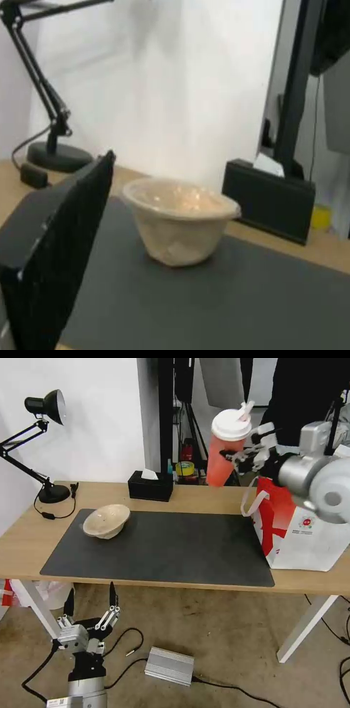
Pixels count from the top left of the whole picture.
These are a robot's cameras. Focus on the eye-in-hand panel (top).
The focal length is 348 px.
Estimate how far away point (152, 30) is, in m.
0.960
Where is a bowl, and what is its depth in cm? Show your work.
Pixel: (179, 220)
Edge pixels: (129, 204), (220, 240)
Size in the image = sqrt((220 - 129)**2 + (240 - 204)**2) = 98 px
Real size ~ 13.4 cm
Depth = focal length * real size / size in the image = 348 * 13.4 / 98 = 47.6 cm
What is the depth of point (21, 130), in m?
1.014
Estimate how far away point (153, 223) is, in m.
0.448
